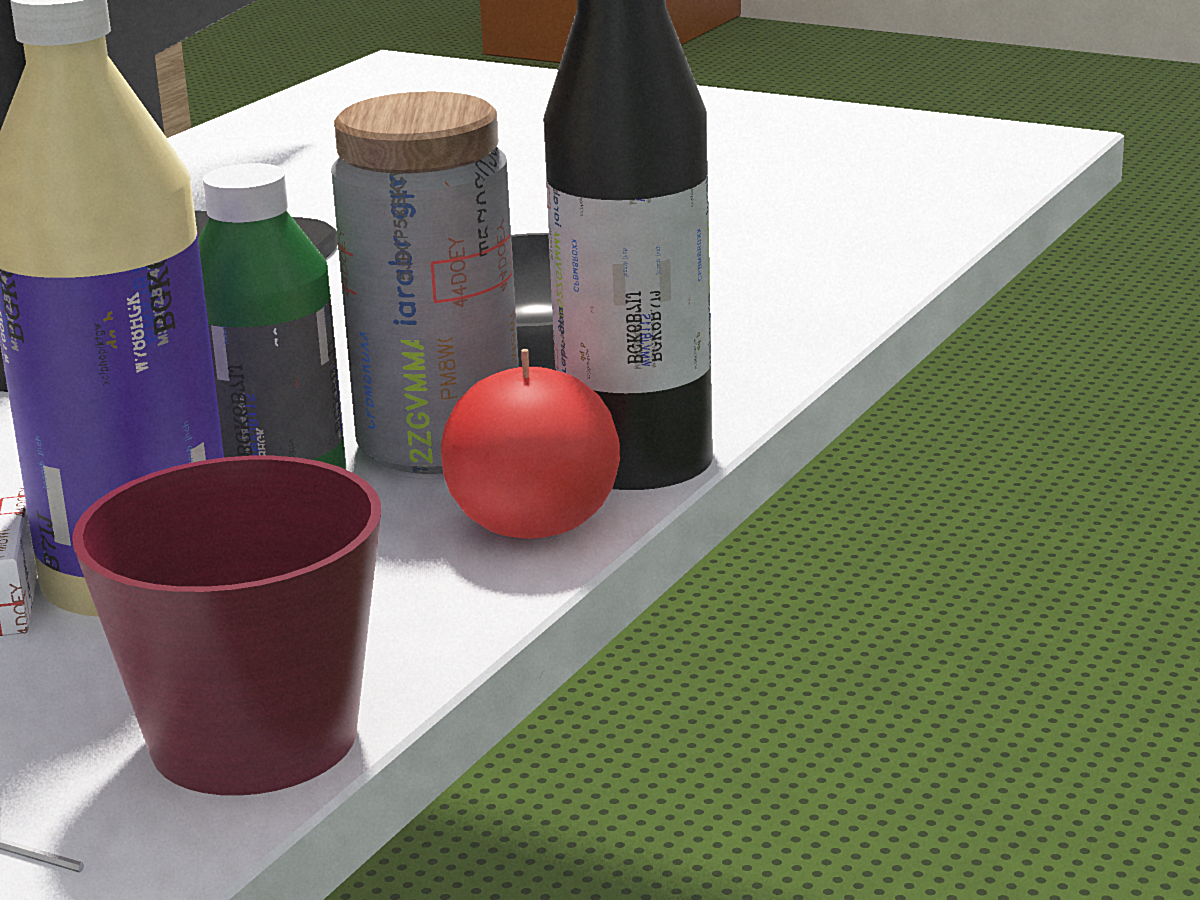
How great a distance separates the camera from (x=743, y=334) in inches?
38.76

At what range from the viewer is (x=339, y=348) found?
98.7cm

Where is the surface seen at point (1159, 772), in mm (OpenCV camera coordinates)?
(449, 259, 1784)

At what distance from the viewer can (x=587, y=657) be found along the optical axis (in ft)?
2.564

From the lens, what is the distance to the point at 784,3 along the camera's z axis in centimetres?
408.5

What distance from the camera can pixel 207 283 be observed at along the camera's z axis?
81.3 cm

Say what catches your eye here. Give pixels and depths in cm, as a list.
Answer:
- bottle (94, 288): 71.7 cm
- cup (242, 647): 63.0 cm

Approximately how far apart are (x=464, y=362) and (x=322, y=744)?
0.710ft

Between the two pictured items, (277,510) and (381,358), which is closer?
(277,510)

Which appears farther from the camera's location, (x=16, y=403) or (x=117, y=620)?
(x=16, y=403)

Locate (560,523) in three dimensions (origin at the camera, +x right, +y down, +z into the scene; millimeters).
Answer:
(-14, 26, 789)

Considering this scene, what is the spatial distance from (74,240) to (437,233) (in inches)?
6.02

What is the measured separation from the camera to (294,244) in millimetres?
820

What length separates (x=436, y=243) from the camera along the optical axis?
32.23 inches

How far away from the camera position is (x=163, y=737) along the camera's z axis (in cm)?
65.8

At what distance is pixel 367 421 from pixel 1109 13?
3.151m

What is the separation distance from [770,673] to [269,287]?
1197 mm

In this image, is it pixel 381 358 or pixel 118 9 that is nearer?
pixel 381 358
